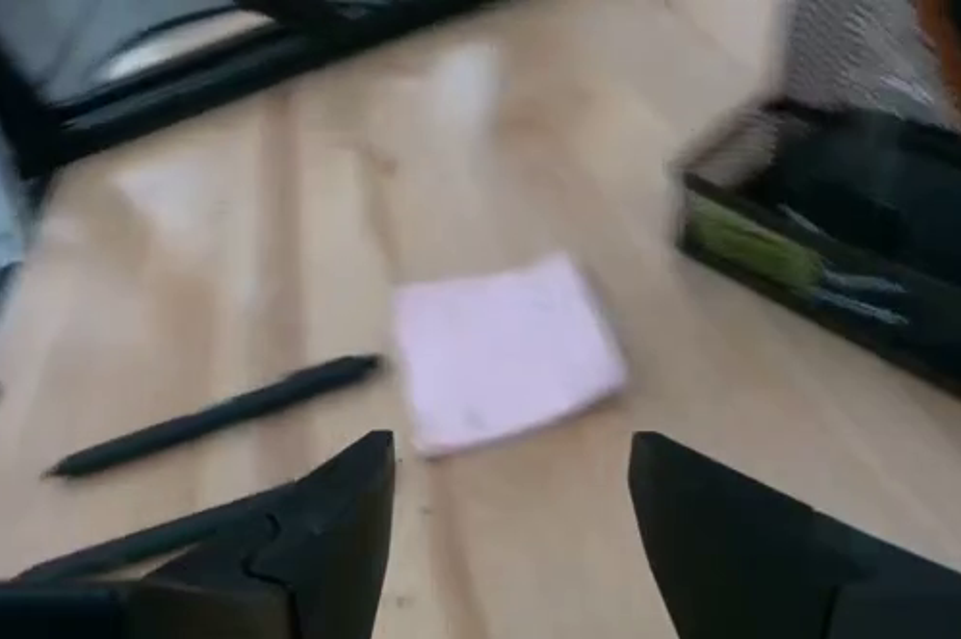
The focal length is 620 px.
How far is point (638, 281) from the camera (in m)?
0.240
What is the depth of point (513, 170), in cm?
30.5
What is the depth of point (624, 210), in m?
0.267
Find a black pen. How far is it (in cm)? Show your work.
Position in the image: (322, 378)
Opposite edges: (56, 476), (378, 358)
Apparent span = √((378 − 56)² + (476 − 358)²) = 343 px
Physical span ≈ 14.1 cm
Distance = focal length × physical span / apparent span = 620 × 14.1 / 343 = 25.5 cm
